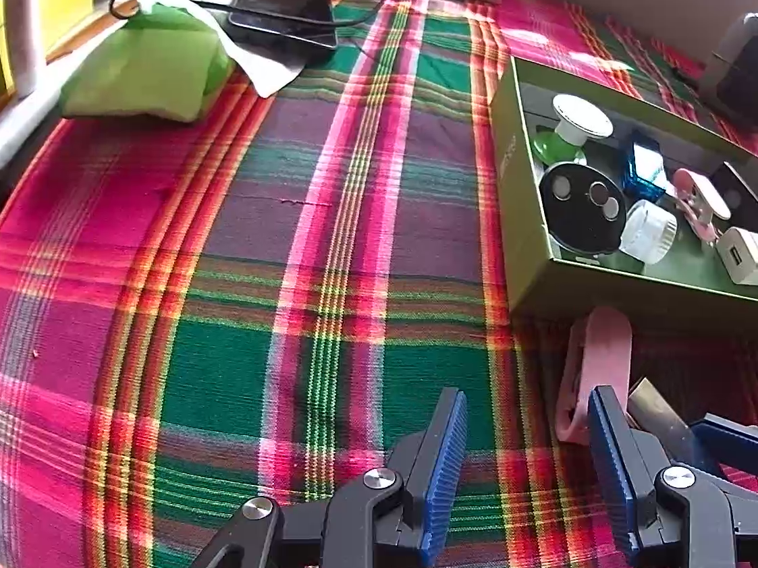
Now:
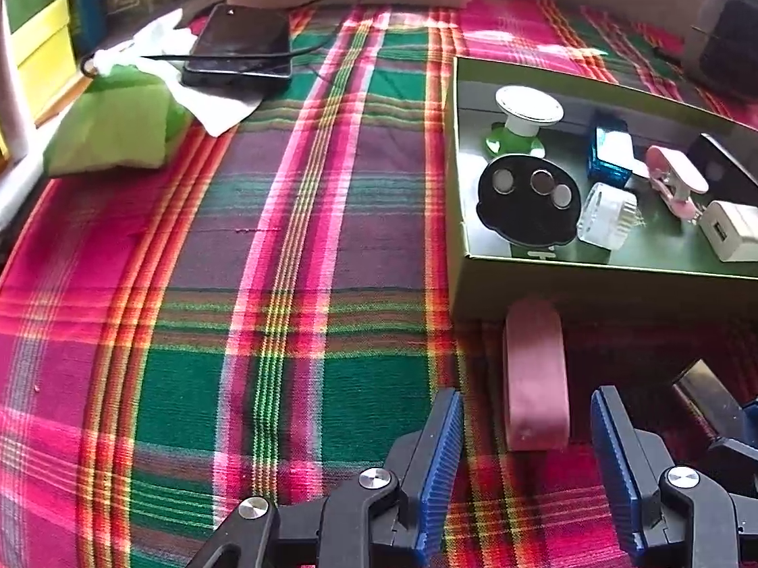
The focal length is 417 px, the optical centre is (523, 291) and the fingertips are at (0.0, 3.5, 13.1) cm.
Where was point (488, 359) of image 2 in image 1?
[542, 356]
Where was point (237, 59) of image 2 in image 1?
[282, 20]
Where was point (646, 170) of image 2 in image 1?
[674, 190]
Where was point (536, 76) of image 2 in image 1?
[578, 85]
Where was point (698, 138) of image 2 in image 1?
[721, 166]
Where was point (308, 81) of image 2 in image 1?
[352, 54]
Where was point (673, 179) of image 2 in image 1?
[698, 202]
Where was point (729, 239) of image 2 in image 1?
[743, 263]
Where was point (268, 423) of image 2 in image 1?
[324, 409]
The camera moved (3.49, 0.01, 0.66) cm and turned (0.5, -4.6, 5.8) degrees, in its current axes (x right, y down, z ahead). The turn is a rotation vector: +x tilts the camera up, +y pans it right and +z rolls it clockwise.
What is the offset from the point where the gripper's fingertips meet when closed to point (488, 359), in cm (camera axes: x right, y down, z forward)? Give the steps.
Match in image 1: (542, 356)
Lens distortion: small
With the camera's turn undone = (542, 356) rotated by (-0.5, 4.6, -5.8) degrees = (582, 356)
Shift in x = 582 - 488 = 94 px
Pixels from centre = 582 - 523 = 59 px
Depth = (focal length × move right - pixels from centre × move ahead) / shift = (417 × 3.49 - 59 × 0.66) / 94 = (1455.33 - 38.94) / 94 = 1416.39 / 94 = 15.1 cm
Right of the camera = (x - centre x) × depth / focal length = (488 - 523) × 15.1 / 417 = -1.3 cm
Down from the camera = (y - centre y) × depth / focal length = (359 - 291) × 15.1 / 417 = 2.5 cm
Offset = (right, down, depth) - fingertips = (-1.3, 2.5, 15.1) - (0.0, 3.5, 13.1) = (-1.3, -1.0, 2.0) cm
Is that point where the fingertips would close? no
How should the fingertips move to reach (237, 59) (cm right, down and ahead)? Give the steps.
Match in image 1: (282, 20)
Lens distortion: too large to triangulate
Depth by eye ≈ 18.1 cm
Right of the camera ≈ -17.6 cm
Down from the camera ≈ -14.3 cm
Offset = (right, down, depth) - fingertips = (-17.6, -14.3, 18.1) - (0.0, 3.5, 13.1) = (-17.6, -17.8, 5.0) cm
Is that point where the fingertips would close? no
